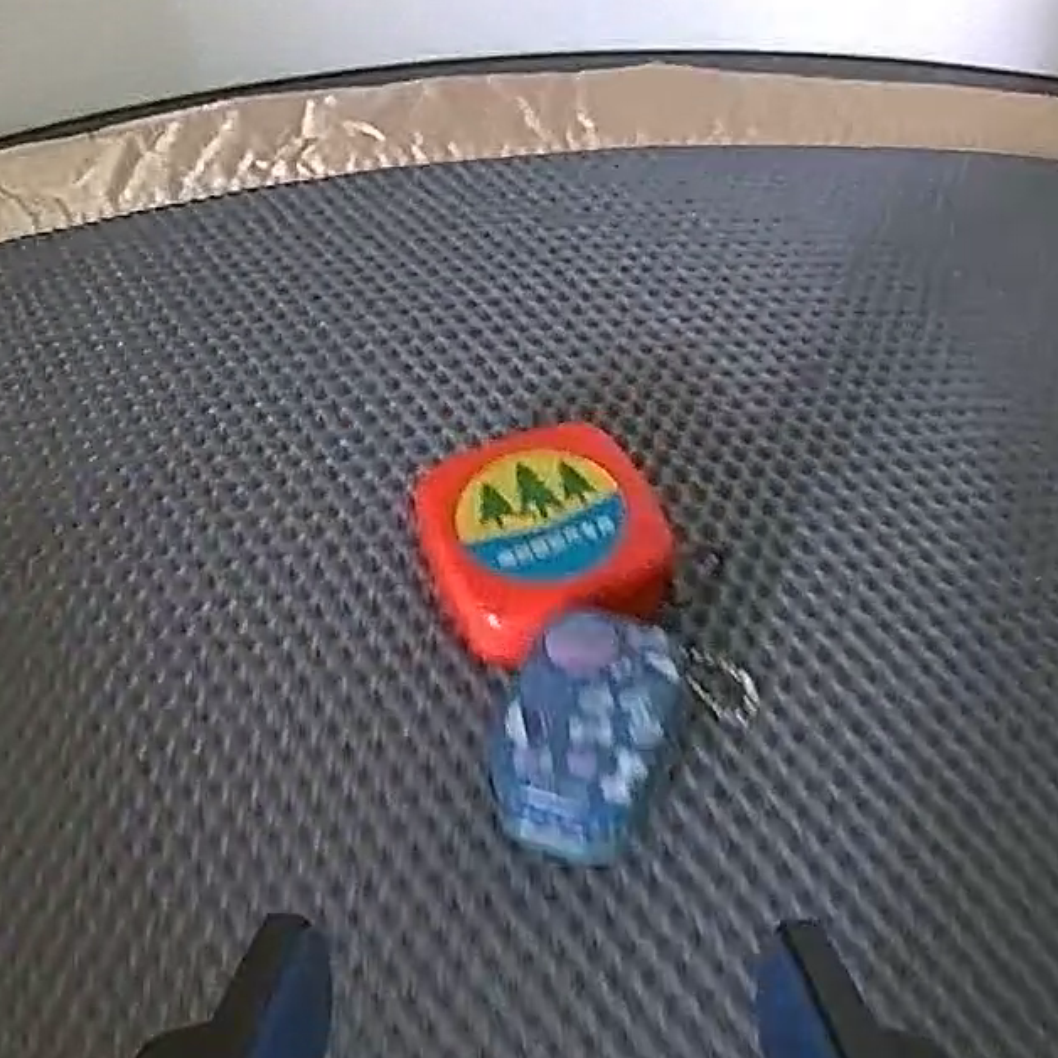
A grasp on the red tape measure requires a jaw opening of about 1.9 inches.
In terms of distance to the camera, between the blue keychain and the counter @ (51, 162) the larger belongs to the counter.
